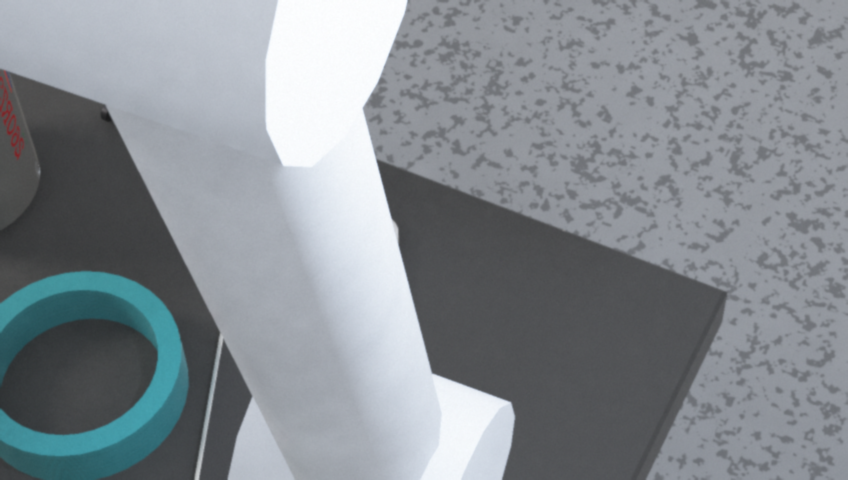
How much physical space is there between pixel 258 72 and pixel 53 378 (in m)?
0.56

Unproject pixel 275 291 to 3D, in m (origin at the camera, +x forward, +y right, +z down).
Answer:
(0.428, -0.034, 0.012)

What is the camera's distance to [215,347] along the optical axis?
0.85m

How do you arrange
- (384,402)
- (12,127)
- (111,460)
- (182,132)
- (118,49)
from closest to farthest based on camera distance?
1. (118,49)
2. (182,132)
3. (384,402)
4. (111,460)
5. (12,127)

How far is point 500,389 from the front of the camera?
0.83 m

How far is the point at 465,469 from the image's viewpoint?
1.866 feet

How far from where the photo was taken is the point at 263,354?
0.47m

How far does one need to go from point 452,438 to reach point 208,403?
0.27 m

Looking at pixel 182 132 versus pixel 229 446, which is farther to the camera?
pixel 229 446

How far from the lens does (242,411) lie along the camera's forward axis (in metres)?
0.82

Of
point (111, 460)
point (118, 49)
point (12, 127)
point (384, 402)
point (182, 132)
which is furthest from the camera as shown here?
point (12, 127)

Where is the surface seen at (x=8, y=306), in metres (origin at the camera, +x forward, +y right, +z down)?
(0.840, -0.189, 0.030)

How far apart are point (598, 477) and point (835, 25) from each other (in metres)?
1.16

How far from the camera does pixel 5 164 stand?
2.830 feet

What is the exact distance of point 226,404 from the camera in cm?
82.5

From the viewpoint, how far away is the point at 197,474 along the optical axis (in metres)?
0.81

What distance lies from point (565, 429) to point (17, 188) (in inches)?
11.22

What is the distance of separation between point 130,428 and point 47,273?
0.12m

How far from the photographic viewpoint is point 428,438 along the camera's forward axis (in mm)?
558

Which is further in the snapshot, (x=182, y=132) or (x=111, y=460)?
(x=111, y=460)

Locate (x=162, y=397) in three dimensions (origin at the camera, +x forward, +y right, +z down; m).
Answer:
(0.810, -0.115, 0.069)

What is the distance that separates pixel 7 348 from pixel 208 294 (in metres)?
0.42
